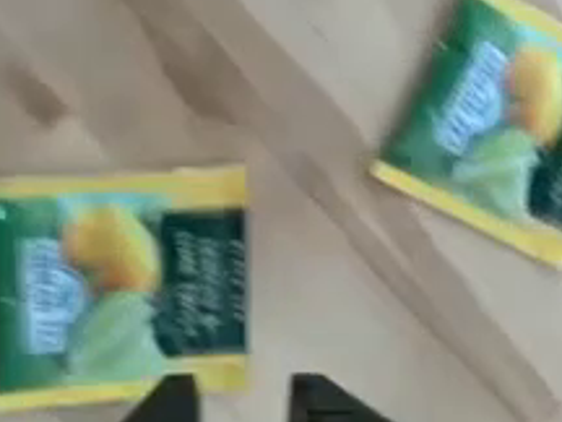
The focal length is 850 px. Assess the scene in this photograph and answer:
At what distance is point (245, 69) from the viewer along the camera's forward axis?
24.6cm

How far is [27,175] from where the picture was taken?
0.229 metres

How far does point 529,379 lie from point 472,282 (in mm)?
39

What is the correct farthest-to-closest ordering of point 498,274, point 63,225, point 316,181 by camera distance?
1. point 498,274
2. point 316,181
3. point 63,225

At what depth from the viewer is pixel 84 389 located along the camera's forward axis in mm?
236

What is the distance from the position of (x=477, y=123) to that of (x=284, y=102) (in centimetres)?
5.8

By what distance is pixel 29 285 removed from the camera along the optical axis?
0.227 m

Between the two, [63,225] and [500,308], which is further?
[500,308]

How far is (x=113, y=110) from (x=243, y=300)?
0.066m

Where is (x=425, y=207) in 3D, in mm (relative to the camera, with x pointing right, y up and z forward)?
(43, 1, 267)

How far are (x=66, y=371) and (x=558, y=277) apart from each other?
0.158 m

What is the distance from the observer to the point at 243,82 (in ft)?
0.808

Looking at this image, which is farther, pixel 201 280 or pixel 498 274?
pixel 498 274

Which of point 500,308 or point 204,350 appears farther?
point 500,308

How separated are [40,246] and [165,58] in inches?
2.47

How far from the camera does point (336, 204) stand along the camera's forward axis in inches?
10.16

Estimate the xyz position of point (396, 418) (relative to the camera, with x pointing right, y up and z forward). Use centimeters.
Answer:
(3.6, -6.6, 27.1)

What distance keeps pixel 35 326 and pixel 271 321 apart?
0.231 ft

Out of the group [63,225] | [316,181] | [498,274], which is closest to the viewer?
[63,225]

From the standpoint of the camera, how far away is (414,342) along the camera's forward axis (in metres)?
0.270

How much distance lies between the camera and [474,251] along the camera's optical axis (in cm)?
27.3

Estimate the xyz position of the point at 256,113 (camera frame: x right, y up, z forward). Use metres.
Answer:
(-0.008, 0.028, 0.248)

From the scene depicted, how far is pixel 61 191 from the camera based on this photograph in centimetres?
23.0
